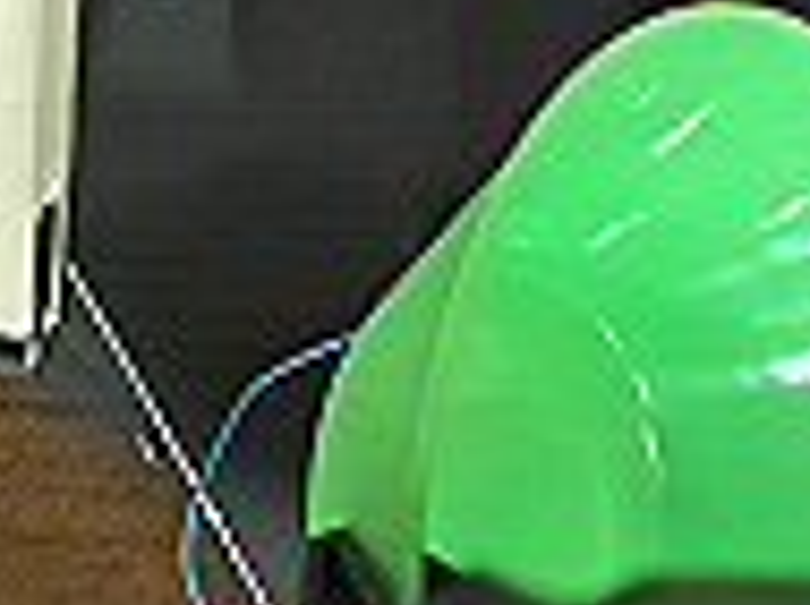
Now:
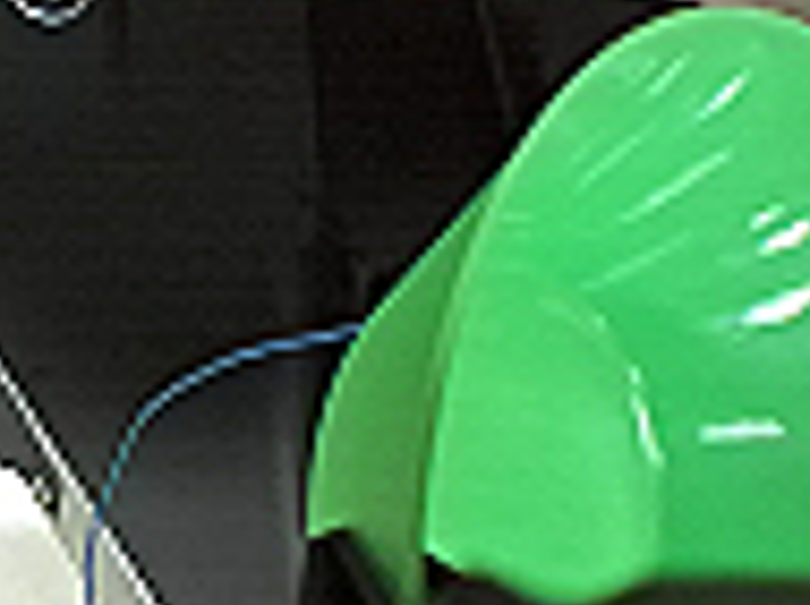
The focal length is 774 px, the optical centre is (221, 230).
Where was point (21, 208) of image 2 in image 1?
[138, 168]
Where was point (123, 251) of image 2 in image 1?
[240, 217]
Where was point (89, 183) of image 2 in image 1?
[208, 144]
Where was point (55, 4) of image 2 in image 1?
out of view
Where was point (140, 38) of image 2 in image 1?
out of view
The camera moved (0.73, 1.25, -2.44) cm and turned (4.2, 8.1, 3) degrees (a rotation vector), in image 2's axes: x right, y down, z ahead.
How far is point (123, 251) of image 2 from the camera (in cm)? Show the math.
Match in image 1: (240, 217)
Lens distortion: small
With the camera's turn undone = (240, 217) rotated by (-4.2, -8.1, -3) degrees = (131, 276)
Parallax in y = 276 − 251 = 25 px
Pixels from centre = 276 − 230 = 46 px
Depth = (focal length × move down − pixels from centre × move ahead) / parallax = (774 × 1.25 − 46 × (-2.44)) / 25 = (967.5 − (-112.24)) / 25 = 1079.74 / 25 = 43.2 cm
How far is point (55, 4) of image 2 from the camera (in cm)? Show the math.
Match in image 1: out of view, so can't triangulate
Depth ≈ 45.7 cm
